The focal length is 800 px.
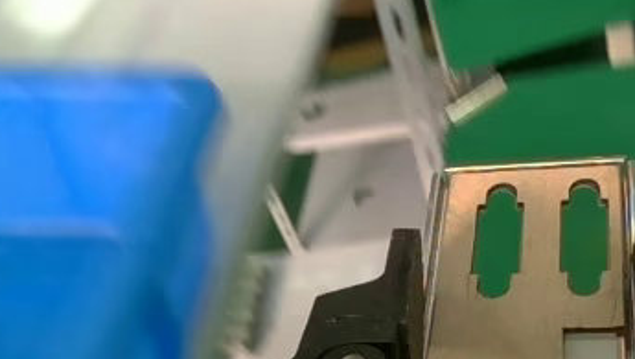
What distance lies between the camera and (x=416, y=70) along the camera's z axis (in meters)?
0.757

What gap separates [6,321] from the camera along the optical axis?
291 millimetres

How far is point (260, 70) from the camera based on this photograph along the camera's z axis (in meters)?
0.370

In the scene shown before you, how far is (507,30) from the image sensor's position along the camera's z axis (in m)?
1.219

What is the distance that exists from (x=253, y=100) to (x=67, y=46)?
0.121m

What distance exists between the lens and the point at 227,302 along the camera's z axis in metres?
0.284

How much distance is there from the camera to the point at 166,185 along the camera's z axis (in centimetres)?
24.2

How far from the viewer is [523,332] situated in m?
0.151

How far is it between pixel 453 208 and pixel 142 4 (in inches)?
12.15

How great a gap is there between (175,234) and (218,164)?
8.1 cm

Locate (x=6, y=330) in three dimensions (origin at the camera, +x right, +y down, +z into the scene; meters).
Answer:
(-0.101, 0.051, 0.288)

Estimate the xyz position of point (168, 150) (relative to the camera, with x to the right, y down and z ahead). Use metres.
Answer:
(-0.043, -0.008, 0.252)

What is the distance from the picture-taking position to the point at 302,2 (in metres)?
0.412

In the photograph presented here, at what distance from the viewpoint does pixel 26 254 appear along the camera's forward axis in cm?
31.7

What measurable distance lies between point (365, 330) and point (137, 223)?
4.56 inches

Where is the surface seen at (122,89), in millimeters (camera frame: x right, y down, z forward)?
(-62, -29, 282)

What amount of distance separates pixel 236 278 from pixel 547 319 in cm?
15.7
